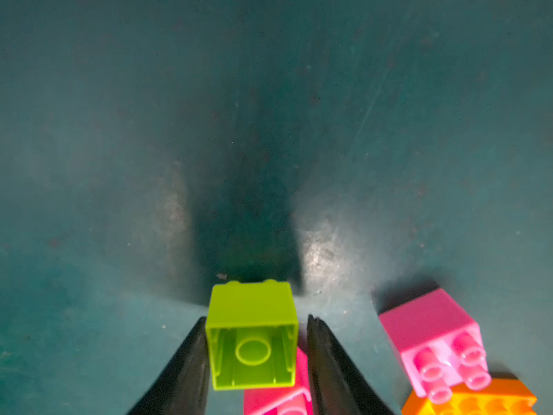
Horizontal move in the image needed to bring the lime square brick near (252, 317) to the orange oblong brick near (506, 398): right.
the depth move for the lime square brick near (252, 317) to reach the orange oblong brick near (506, 398), relative to the camera, is farther
Vertical direction in the photo, the lime square brick near (252, 317) to the orange oblong brick near (506, 398): down.
